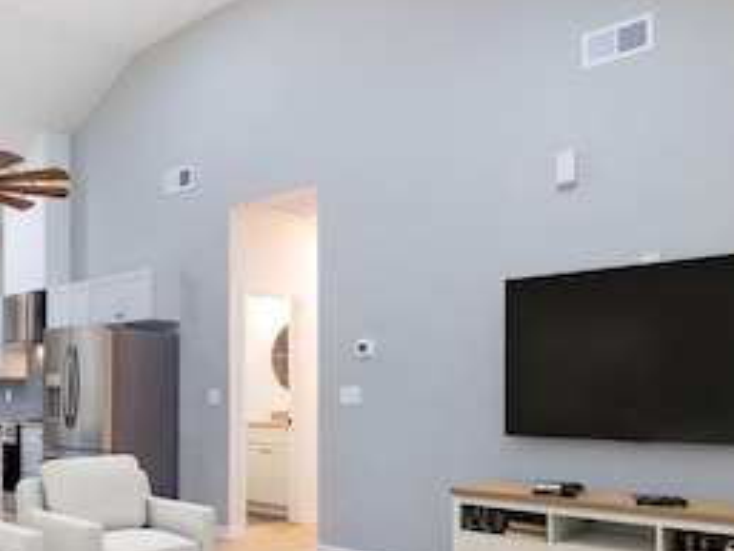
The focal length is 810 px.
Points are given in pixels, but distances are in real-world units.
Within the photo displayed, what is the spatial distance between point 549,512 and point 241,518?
2.94m

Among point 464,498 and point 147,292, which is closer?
point 464,498

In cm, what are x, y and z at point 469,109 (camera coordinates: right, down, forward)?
(53, -92, 517)

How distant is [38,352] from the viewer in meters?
7.11

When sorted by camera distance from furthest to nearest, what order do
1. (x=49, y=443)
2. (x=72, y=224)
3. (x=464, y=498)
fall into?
(x=72, y=224) → (x=49, y=443) → (x=464, y=498)

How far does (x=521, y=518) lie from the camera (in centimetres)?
423

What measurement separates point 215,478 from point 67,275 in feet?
8.48

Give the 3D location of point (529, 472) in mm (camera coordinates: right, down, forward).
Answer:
(858, 1106, 4671)

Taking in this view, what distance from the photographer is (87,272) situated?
7.21 meters

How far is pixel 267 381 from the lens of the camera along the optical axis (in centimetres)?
755

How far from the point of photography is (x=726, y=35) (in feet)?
14.5

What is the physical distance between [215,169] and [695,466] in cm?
389

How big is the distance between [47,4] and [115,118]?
1260 millimetres

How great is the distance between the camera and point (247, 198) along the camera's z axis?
243 inches

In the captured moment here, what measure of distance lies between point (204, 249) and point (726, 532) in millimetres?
4068

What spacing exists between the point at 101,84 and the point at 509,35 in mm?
3842

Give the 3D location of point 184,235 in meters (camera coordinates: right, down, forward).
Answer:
(-1.50, -0.32, 6.50)

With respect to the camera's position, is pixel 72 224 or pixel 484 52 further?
pixel 72 224

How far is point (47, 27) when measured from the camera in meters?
6.45

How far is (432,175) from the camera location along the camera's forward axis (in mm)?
5256

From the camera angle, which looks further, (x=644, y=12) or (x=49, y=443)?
(x=49, y=443)

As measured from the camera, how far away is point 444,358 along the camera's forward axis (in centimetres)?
505

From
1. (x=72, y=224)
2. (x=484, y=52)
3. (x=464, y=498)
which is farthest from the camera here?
(x=72, y=224)
